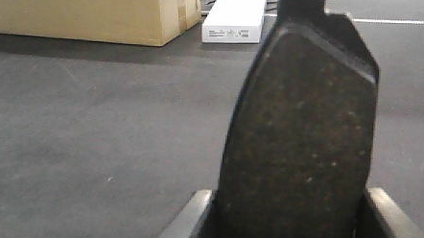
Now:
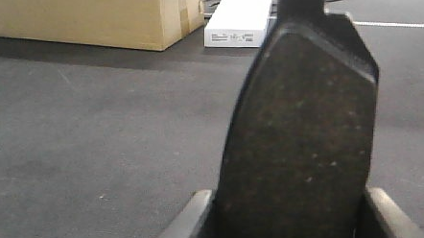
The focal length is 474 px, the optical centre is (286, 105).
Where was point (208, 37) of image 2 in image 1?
[205, 33]
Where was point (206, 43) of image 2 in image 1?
[204, 39]
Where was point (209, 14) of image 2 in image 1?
[206, 12]
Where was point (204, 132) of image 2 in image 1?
[204, 121]
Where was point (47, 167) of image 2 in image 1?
[57, 153]
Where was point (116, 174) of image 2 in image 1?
[122, 158]
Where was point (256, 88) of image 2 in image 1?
moved
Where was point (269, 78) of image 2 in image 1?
moved
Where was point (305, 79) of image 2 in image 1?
moved
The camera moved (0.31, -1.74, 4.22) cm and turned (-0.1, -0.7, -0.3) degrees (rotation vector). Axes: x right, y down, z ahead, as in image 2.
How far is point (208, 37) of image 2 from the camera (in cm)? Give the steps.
Match in image 1: (205, 33)
Lens distortion: small
Corrected for the turn = (205, 33) rotated by (0.1, 0.7, 0.3) degrees = (211, 32)
Parallax in y = 32 - 37 = -5 px, too small to triangulate
Estimated depth ≈ 110.3 cm
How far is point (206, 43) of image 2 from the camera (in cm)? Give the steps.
Match in image 1: (204, 39)
Lens distortion: small
Corrected for the turn = (204, 39) rotated by (0.1, 0.7, 0.3) degrees = (210, 38)
Parallax in y = 38 - 43 = -5 px, too small to triangulate
Estimated depth ≈ 110.8 cm
